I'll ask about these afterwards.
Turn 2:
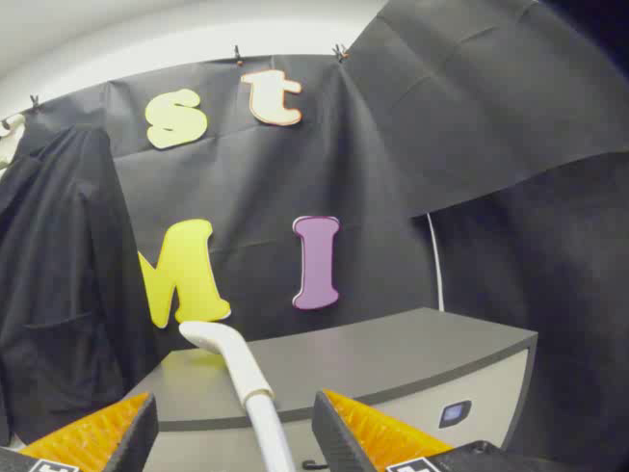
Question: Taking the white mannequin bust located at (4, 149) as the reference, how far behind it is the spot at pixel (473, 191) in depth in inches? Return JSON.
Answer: {"result_in": 14.7}

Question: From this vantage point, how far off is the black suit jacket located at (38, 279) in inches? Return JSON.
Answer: {"result_in": 11.8}

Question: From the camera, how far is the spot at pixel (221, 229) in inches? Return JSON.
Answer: {"result_in": 34.8}

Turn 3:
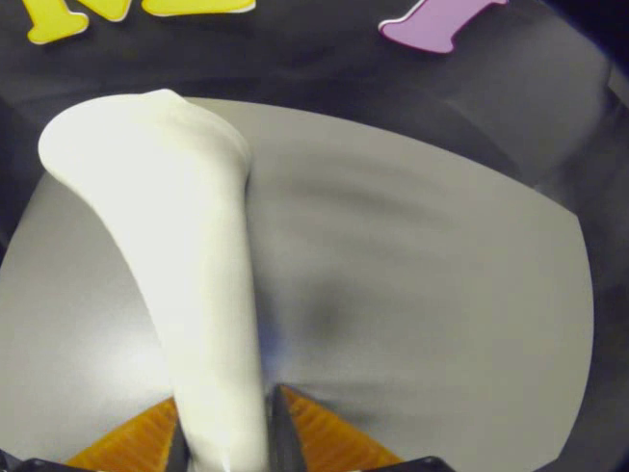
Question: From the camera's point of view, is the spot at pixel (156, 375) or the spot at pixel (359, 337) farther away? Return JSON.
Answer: {"result": "spot at pixel (359, 337)"}

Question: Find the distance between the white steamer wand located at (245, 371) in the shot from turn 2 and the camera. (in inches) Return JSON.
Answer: {"result_in": 11.4}

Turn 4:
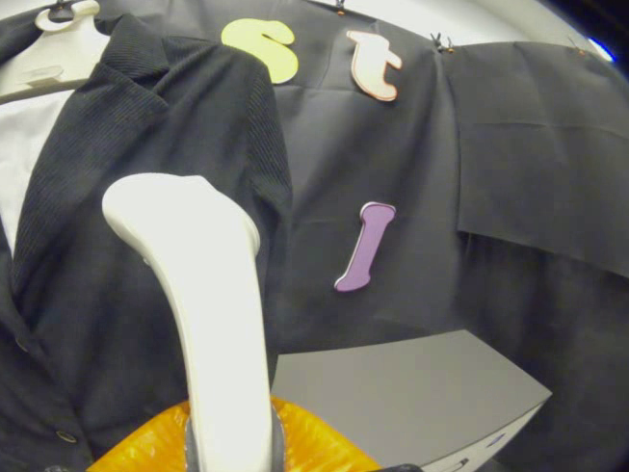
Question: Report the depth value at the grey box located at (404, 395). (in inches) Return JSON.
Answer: {"result_in": 16.7}

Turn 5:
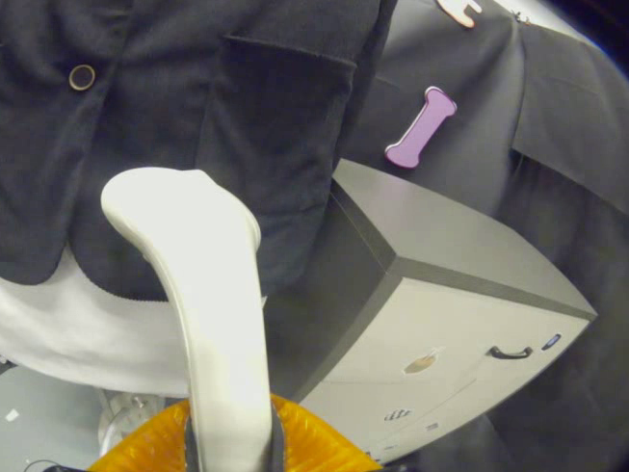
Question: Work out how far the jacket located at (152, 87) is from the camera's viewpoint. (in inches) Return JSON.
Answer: {"result_in": 6.6}

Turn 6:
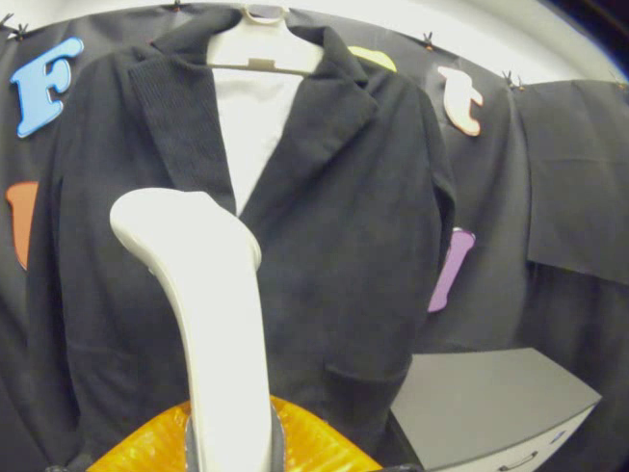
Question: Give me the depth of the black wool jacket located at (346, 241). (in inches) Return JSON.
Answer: {"result_in": 10.3}

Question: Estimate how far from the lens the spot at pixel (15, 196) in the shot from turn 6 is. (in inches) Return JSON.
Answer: {"result_in": 22.0}

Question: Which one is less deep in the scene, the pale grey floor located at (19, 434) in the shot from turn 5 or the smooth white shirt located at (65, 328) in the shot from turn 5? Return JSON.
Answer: {"result": "smooth white shirt"}

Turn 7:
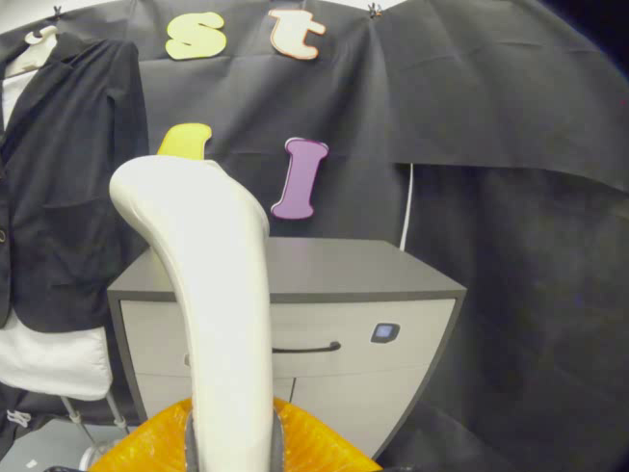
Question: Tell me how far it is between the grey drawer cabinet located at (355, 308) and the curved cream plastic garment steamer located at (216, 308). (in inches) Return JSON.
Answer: {"result_in": 14.4}

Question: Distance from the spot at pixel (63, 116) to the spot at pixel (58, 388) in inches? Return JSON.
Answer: {"result_in": 23.6}

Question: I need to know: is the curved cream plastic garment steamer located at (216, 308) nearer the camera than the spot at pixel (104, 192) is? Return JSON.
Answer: {"result": true}

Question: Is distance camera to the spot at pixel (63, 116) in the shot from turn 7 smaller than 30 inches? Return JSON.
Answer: {"result": true}

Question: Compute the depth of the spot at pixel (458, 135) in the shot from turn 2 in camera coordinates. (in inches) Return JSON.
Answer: {"result_in": 27.6}

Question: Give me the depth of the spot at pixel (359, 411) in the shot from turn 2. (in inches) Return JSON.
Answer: {"result_in": 4.6}

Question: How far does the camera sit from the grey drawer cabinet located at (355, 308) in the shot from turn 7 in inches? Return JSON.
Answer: {"result_in": 17.5}

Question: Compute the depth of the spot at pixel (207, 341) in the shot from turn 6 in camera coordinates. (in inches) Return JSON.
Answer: {"result_in": 3.9}

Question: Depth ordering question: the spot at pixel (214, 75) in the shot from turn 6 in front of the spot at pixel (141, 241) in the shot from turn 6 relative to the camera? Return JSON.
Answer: {"result": false}

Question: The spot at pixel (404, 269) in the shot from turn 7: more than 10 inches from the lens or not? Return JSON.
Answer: {"result": true}

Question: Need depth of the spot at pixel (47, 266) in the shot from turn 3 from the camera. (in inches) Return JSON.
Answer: {"result_in": 5.6}

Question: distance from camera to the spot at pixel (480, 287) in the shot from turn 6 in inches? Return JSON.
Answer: {"result_in": 38.5}

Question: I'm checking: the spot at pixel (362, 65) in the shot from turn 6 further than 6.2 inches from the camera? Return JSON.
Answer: {"result": true}

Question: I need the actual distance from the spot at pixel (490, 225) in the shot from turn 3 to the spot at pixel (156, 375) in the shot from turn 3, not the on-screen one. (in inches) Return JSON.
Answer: {"result_in": 10.5}

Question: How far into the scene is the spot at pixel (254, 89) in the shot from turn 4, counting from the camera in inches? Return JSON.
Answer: {"result_in": 10.0}

